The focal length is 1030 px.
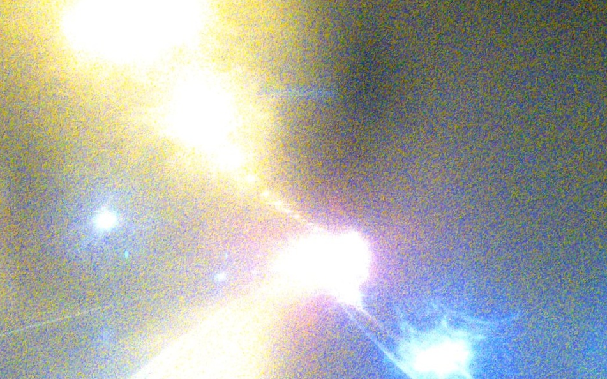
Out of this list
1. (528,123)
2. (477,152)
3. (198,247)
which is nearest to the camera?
(528,123)

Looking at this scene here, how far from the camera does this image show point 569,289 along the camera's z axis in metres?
12.8

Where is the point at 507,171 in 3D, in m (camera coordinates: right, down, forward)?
(3.18, -0.27, 16.19)

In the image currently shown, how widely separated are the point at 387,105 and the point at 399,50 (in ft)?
23.4

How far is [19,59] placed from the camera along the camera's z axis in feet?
59.4

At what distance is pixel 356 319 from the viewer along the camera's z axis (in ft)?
82.9

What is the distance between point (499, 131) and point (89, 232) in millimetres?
30816

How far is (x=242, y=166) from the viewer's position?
42.1 metres

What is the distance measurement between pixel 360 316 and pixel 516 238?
10865mm

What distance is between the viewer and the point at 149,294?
38.4m

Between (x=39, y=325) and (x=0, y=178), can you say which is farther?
(x=0, y=178)

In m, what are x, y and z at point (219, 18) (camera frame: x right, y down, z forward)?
(-1.32, -2.55, 16.35)

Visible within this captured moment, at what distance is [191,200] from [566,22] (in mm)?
55087

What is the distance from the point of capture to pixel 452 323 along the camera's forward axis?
20.5 metres

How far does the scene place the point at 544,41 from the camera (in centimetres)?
1312

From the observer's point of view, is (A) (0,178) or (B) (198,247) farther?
(B) (198,247)

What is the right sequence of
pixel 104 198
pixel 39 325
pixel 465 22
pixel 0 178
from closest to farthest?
1. pixel 465 22
2. pixel 39 325
3. pixel 0 178
4. pixel 104 198

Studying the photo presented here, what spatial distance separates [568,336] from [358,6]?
5827 millimetres

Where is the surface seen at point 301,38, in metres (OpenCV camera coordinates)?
(-0.03, -2.48, 17.96)

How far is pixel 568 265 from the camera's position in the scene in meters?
13.0

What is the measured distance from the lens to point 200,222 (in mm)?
66108

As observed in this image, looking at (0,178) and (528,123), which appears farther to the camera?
(0,178)

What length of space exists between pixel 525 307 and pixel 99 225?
31.9 metres
